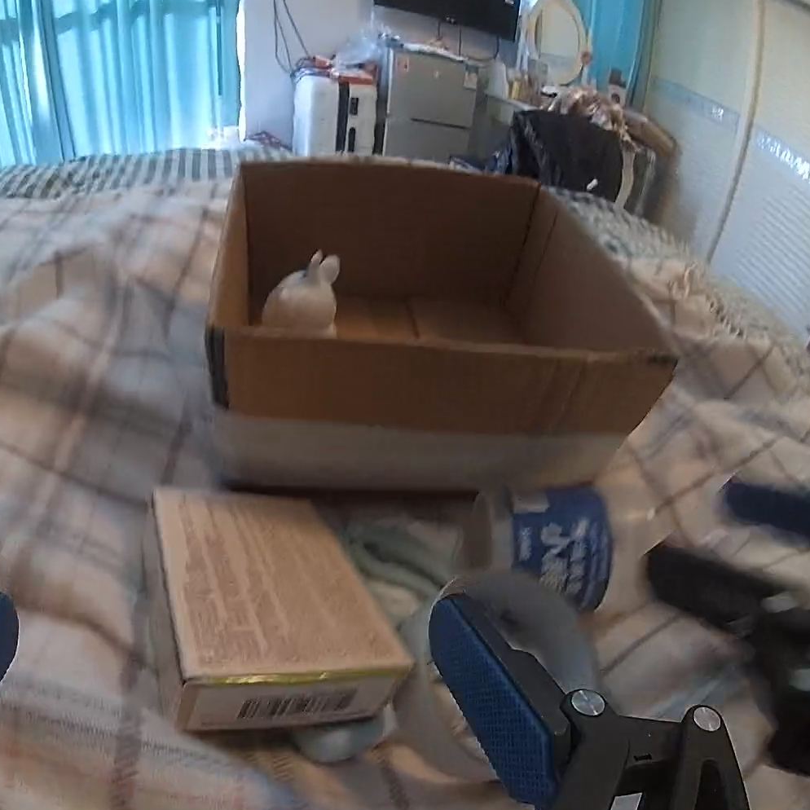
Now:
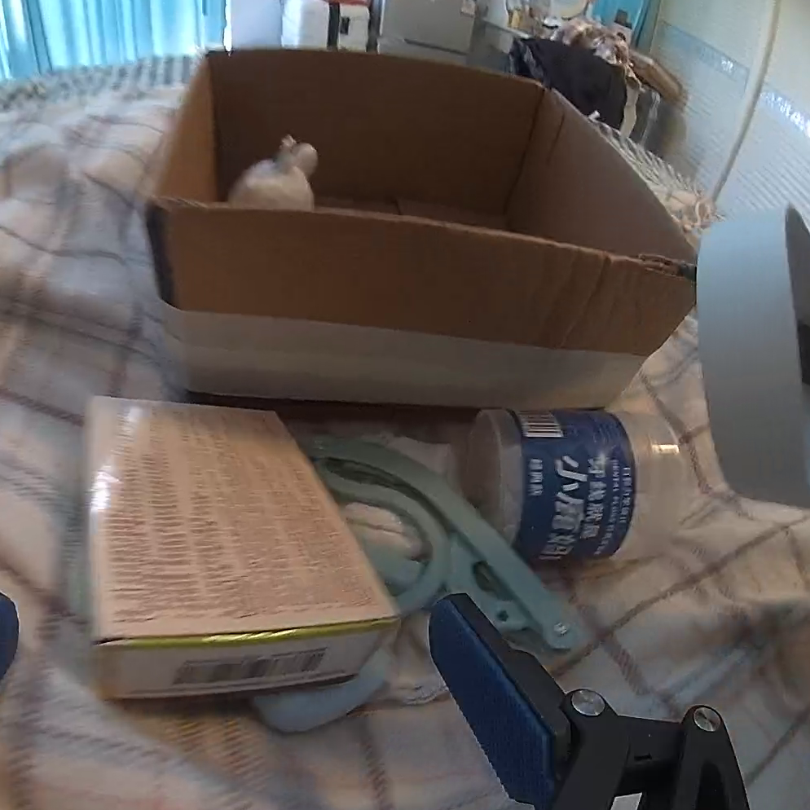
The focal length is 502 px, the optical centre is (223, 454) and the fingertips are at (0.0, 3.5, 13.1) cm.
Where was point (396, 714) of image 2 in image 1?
[413, 748]
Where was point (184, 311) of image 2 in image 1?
[232, 414]
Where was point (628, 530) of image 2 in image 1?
[608, 585]
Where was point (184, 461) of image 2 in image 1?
[238, 543]
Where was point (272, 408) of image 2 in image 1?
[306, 497]
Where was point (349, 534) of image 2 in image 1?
[372, 600]
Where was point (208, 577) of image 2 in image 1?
[264, 633]
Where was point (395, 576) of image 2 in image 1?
[410, 634]
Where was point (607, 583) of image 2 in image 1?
[592, 636]
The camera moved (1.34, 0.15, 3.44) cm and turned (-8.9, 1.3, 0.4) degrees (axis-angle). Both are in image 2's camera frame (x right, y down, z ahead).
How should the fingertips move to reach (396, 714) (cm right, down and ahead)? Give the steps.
In image 1: (413, 748)
Lens distortion: too large to triangulate
Estimated depth: about 13.7 cm
Right of the camera: about 5.5 cm
Down from the camera: about 8.2 cm
From the fingertips = (right, down, depth) - fingertips = (5.5, 8.2, 13.7) - (0.0, 3.5, 13.1) = (5.5, 4.7, 0.6) cm
Between the fingers? no
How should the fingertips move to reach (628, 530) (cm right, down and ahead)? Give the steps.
In image 1: (608, 585)
Lens distortion: too large to triangulate
Estimated depth: about 14.2 cm
Right of the camera: about 15.3 cm
Down from the camera: about 2.9 cm
From the fingertips = (right, down, depth) - fingertips = (15.3, 2.9, 14.2) - (0.0, 3.5, 13.1) = (15.3, -0.6, 1.1) cm
Between the fingers? no
